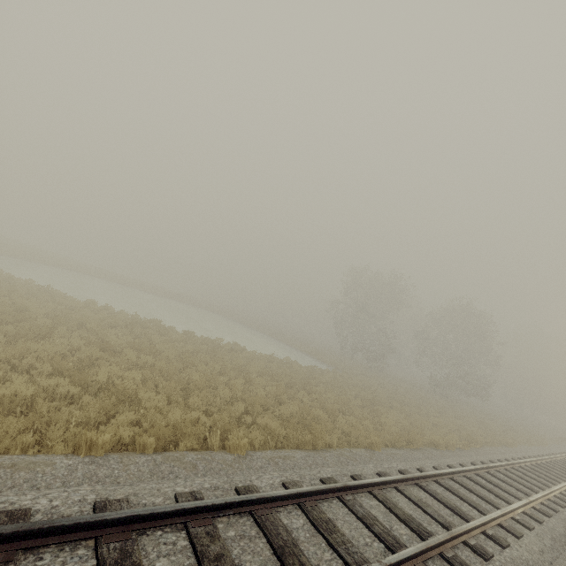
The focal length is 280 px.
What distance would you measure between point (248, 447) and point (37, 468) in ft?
14.3

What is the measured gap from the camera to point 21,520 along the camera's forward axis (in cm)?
315

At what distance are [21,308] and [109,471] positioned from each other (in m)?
11.6

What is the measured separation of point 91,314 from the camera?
577 inches

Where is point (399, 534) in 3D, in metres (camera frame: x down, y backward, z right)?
(4.68, -5.26, 2.16)

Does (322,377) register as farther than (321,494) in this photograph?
Yes

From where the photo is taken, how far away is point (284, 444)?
27.4ft

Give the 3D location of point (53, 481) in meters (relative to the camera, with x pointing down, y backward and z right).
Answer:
(2.83, -4.03, -3.27)

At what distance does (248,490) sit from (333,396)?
10.5 m

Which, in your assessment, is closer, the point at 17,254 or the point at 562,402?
the point at 17,254

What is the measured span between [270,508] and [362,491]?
8.48 feet

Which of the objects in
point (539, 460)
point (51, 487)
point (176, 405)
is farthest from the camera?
point (539, 460)

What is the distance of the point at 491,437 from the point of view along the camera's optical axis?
1802 centimetres

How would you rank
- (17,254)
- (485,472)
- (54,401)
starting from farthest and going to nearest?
1. (17,254)
2. (485,472)
3. (54,401)

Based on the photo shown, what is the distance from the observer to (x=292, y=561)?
12.6 feet

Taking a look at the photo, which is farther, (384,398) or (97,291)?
(97,291)

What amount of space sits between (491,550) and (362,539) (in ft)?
10.8

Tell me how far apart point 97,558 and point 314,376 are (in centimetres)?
1656

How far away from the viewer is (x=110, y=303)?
2422 centimetres

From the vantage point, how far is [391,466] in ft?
27.1

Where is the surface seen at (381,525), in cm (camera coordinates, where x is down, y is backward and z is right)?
(450, -525, 183)
